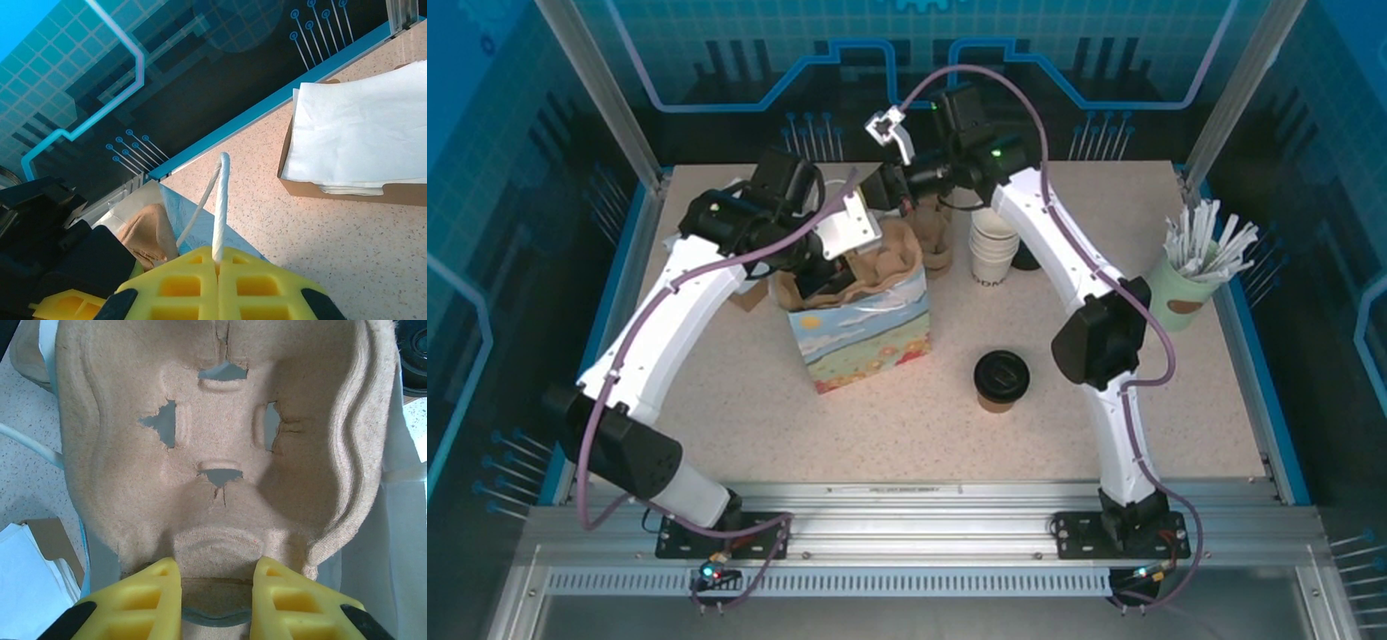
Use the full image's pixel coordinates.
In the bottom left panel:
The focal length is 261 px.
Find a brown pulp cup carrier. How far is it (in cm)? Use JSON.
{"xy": [220, 433], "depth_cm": 10.7}
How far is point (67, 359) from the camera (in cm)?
7.8
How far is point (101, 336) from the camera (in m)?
0.079
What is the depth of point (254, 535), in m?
0.089
